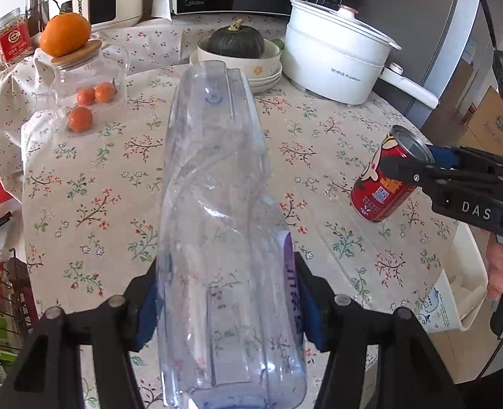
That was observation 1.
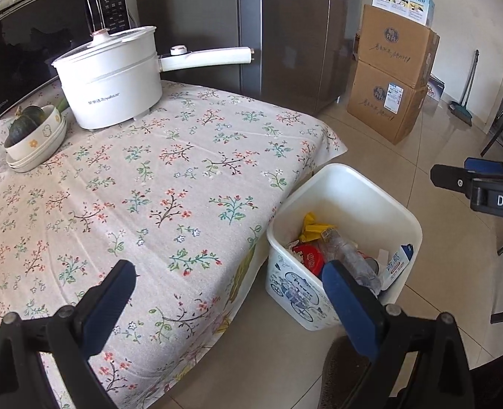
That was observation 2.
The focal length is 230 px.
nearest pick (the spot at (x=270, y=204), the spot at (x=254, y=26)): the spot at (x=270, y=204)
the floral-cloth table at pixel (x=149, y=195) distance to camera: 279 mm
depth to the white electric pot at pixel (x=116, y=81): 311 mm
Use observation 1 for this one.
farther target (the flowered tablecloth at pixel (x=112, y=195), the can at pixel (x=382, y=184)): the flowered tablecloth
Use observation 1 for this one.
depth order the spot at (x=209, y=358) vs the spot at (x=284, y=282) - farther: the spot at (x=284, y=282)
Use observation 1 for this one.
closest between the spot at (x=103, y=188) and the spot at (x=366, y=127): the spot at (x=103, y=188)
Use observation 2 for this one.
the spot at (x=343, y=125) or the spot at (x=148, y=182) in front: the spot at (x=148, y=182)
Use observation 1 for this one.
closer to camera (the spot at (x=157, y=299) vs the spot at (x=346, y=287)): the spot at (x=157, y=299)
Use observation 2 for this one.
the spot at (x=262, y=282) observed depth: 520 mm
